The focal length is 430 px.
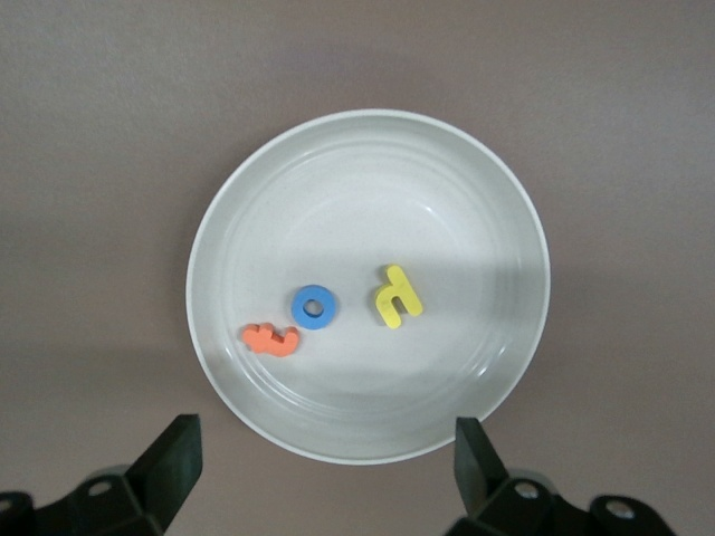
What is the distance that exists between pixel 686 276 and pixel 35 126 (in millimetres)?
393

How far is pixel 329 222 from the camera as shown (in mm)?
242

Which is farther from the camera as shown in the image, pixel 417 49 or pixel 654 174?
pixel 654 174

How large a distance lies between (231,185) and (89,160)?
0.267ft

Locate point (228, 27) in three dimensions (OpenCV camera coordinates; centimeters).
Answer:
(-6.7, -12.4, 21.9)

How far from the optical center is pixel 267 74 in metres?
0.226

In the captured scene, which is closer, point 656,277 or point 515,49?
point 515,49

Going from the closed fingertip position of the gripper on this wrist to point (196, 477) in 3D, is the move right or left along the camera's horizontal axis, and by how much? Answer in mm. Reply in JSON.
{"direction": "left", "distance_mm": 45}

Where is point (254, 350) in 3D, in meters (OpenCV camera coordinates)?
(-0.061, 0.046, 0.247)

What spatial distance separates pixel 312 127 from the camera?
209 millimetres

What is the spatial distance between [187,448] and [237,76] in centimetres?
18.1

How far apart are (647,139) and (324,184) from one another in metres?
0.197

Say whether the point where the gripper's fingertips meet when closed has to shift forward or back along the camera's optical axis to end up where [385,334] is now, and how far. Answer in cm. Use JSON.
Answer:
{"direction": "forward", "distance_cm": 9.7}

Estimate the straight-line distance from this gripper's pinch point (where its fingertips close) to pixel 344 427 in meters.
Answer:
0.107

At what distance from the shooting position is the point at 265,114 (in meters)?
0.230

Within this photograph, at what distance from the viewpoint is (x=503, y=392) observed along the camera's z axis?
0.841 ft

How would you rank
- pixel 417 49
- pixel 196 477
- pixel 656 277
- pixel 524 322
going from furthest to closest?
pixel 656 277, pixel 524 322, pixel 417 49, pixel 196 477

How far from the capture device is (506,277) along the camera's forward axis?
25.2cm

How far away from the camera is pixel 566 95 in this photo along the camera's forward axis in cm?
24.8

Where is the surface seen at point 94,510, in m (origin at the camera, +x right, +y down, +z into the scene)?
(-0.061, 0.055, 0.098)

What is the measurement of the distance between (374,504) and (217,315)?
16.8 centimetres

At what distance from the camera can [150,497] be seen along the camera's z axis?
11.4cm

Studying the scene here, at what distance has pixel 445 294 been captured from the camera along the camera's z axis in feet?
0.848

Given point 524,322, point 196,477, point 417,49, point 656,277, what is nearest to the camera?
point 196,477

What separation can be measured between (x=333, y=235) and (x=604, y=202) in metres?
0.168

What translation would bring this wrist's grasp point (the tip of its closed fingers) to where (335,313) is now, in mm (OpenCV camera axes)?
(-4, -34, 90)
